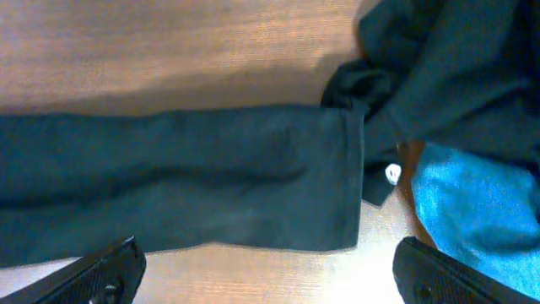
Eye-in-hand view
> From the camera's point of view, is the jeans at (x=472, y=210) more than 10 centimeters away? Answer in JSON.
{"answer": true}
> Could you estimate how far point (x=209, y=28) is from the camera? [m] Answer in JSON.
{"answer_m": 0.286}
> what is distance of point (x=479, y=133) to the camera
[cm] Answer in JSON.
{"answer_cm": 20.8}
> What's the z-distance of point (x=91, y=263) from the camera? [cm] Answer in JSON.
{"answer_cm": 7.1}
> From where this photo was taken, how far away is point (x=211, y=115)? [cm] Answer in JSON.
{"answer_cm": 24.5}
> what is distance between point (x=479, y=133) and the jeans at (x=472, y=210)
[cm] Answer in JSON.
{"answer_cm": 6.2}
